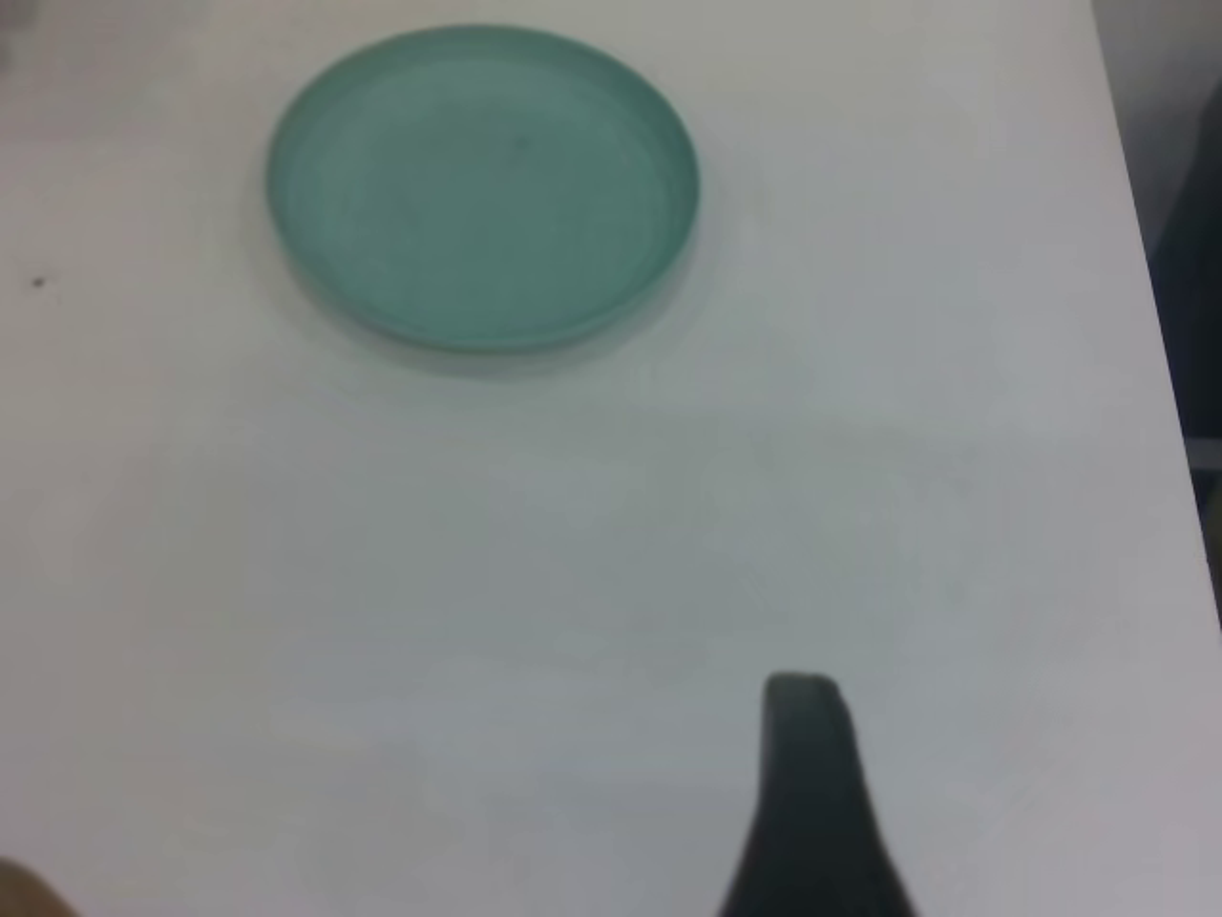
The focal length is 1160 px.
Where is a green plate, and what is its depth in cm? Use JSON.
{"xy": [482, 186], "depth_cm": 56.2}
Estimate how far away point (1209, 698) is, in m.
0.46
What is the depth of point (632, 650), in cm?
45.1
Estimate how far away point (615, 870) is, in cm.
40.9
